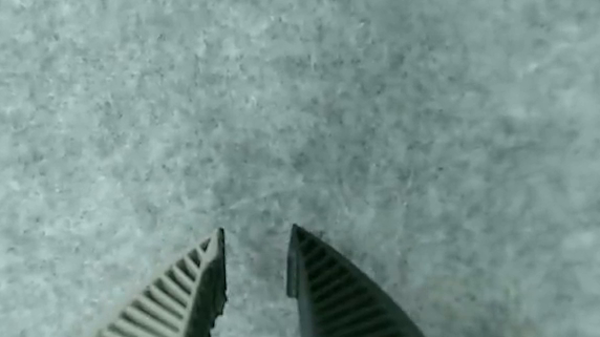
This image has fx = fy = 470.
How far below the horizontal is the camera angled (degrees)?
85
